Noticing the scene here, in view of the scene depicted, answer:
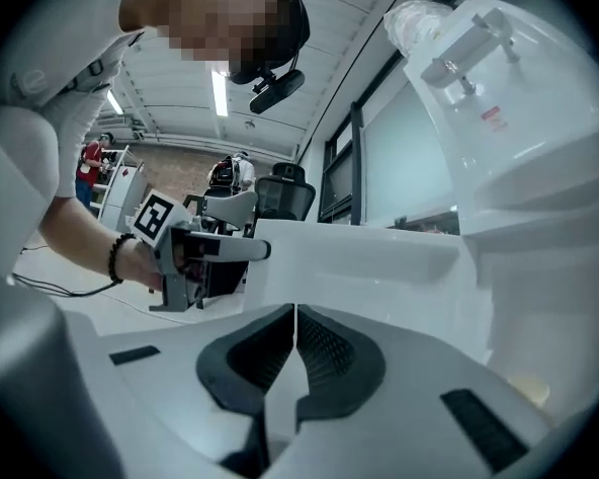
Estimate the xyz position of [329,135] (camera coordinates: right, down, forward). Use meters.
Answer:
(0.536, -1.851, 2.352)

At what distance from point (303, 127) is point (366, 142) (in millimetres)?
1689

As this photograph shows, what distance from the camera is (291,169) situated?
1.17 metres

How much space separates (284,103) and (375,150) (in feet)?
6.24

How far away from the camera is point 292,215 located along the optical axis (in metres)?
1.27

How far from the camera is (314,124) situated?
7.519 feet

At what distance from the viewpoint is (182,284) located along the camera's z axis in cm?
15.9

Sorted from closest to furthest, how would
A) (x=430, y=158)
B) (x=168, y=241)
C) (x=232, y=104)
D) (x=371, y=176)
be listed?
(x=168, y=241)
(x=430, y=158)
(x=371, y=176)
(x=232, y=104)

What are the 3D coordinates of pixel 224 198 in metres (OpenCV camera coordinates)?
(-0.450, -0.238, 0.835)

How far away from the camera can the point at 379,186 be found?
122.7 centimetres

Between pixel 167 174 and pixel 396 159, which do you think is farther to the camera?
pixel 167 174

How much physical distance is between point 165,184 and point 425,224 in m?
4.32

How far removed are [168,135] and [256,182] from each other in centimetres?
336.9

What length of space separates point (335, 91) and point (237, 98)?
168.2 centimetres

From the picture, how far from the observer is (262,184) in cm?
116.9

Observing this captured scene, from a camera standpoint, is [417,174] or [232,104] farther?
[232,104]

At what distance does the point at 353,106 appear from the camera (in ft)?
5.33

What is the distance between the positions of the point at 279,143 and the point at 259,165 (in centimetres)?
69.3

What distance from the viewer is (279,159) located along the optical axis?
3116mm

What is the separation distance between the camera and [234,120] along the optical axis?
95.46 inches

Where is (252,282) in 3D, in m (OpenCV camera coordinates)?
(-0.058, 0.053, 0.182)

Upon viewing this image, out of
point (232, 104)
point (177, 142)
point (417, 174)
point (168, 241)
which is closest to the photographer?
point (168, 241)

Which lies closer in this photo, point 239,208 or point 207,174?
point 239,208
